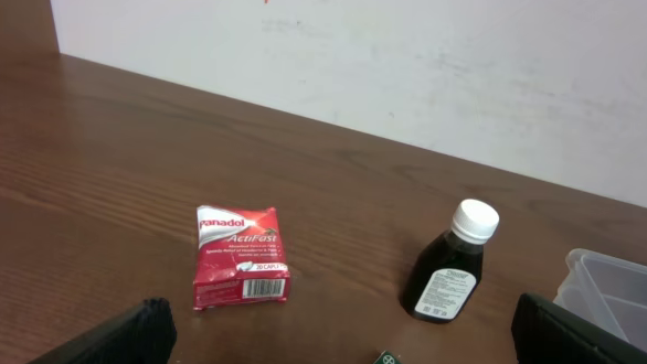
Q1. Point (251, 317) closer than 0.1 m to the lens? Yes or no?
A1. no

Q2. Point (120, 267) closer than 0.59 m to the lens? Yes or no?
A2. yes

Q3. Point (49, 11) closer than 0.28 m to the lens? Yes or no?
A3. no

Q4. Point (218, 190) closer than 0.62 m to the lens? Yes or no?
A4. yes

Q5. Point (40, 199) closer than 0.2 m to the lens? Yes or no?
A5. no

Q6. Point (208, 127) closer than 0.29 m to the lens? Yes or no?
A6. no

